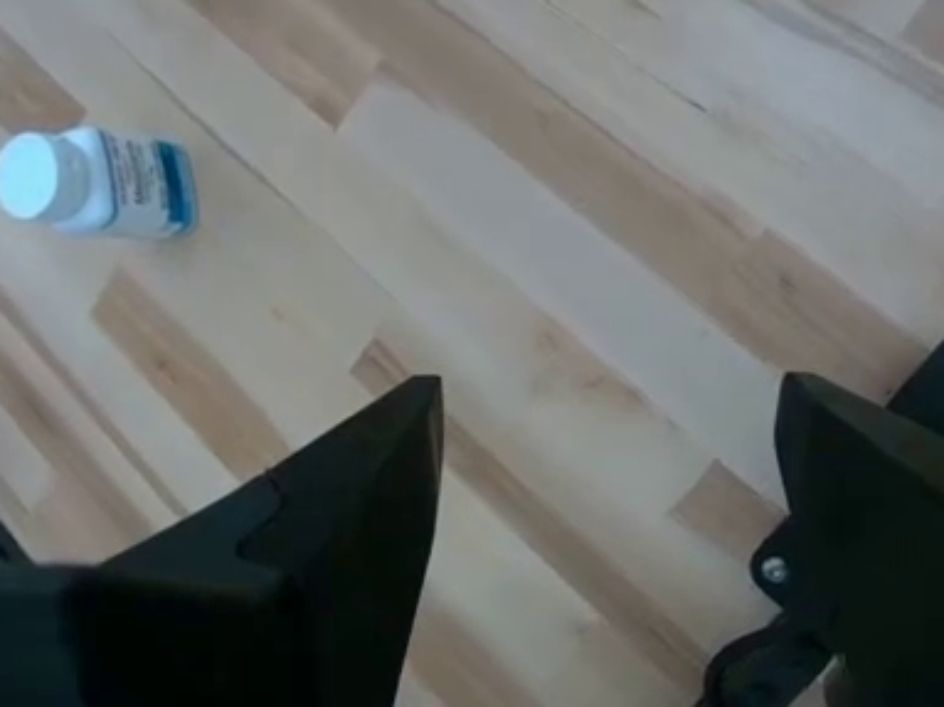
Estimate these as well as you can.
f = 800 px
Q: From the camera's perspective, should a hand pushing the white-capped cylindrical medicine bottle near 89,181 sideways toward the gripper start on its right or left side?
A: left
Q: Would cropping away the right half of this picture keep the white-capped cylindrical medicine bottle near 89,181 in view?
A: yes
